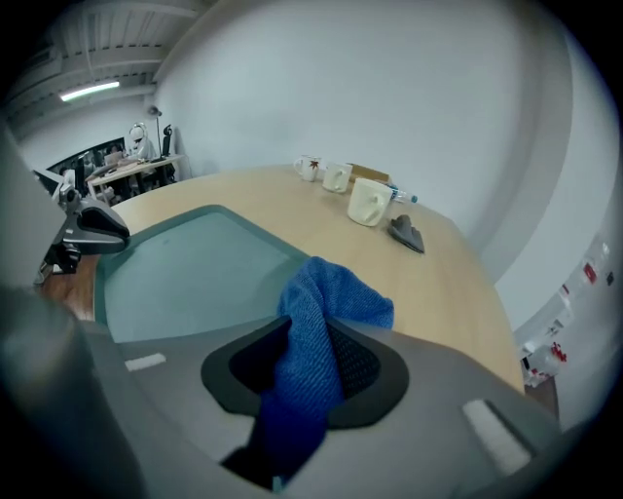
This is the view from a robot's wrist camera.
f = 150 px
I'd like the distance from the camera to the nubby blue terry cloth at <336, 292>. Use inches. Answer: That's 4.5 inches.
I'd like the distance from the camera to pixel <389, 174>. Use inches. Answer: That's 26.3 inches.
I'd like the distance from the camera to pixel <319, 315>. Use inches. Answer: That's 3.6 inches.
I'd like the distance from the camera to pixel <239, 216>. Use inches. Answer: That's 9.2 inches.
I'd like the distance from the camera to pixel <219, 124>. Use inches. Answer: That's 43.9 inches.
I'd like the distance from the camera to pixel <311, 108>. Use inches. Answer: That's 27.3 inches.
